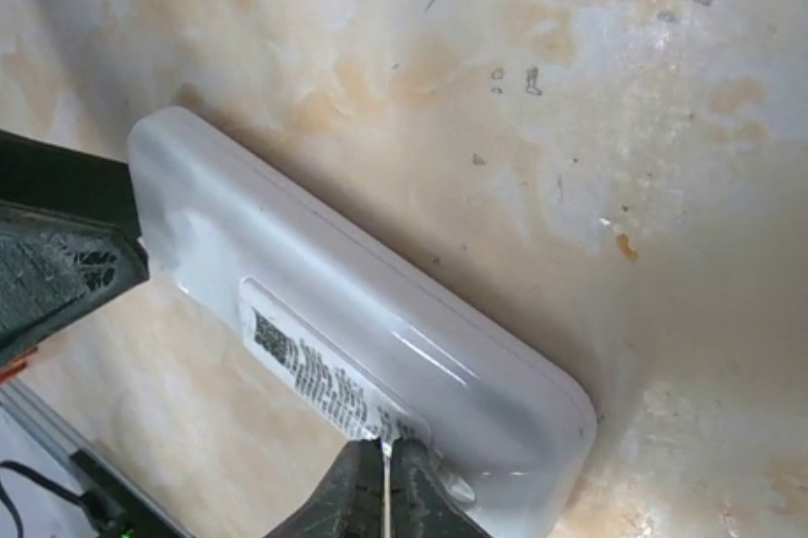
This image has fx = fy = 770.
How close are the fingertips to the white printed label at x=291, y=350, distance-wise?
[1] 1.8cm [2] 3.2cm
2
